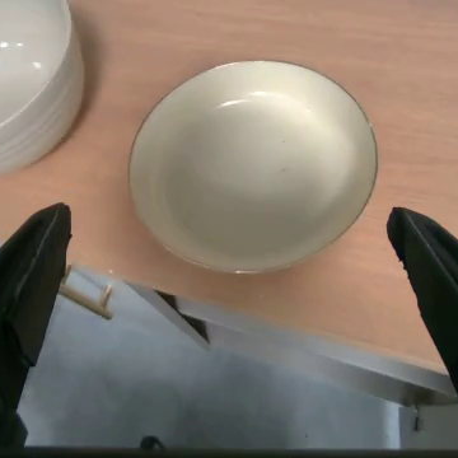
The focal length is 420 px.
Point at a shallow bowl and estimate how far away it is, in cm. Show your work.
Position in the image: (251, 166)
Edges: (130, 167), (377, 167)
Size in pixels = 377 − 130 = 247 px
Real size ≈ 15.4 cm
Depth = focal length × real size ÷ size in pixels = 420 × 15.4 ÷ 247 = 26.2 cm
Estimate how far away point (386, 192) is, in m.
0.26
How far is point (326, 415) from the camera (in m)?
0.91
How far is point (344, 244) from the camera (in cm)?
24.3
